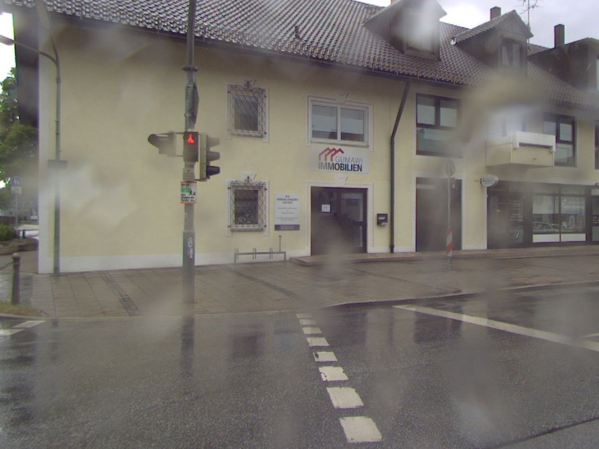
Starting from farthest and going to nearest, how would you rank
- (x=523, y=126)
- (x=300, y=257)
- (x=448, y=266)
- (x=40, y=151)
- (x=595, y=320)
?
1. (x=595, y=320)
2. (x=523, y=126)
3. (x=300, y=257)
4. (x=448, y=266)
5. (x=40, y=151)

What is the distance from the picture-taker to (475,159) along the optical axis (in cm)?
1917

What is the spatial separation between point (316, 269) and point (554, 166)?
1376 cm

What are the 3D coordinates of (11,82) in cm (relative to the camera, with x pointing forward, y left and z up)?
(3037, 1668, 795)

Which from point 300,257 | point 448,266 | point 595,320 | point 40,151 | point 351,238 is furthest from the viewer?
point 595,320

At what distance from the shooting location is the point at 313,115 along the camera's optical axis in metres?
16.3

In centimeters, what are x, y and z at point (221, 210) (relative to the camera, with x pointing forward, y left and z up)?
(1489, 224, 41)

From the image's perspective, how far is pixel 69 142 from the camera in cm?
1319

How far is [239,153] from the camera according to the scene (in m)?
15.1

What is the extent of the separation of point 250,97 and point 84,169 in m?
5.27

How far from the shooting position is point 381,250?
17199 mm

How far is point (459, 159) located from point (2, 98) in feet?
84.0

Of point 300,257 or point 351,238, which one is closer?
point 300,257

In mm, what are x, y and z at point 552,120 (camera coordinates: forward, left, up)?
(21168, -10992, 4325)

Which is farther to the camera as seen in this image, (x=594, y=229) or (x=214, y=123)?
(x=594, y=229)

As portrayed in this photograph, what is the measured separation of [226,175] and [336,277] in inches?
198

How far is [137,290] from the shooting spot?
13925 millimetres

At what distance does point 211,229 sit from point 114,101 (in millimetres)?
4170

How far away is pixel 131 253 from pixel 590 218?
19764mm

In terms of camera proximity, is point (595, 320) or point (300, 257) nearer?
point (300, 257)

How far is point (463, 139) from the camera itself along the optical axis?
1888cm

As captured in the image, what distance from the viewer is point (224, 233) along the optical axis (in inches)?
588

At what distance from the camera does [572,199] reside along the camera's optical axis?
22142 mm
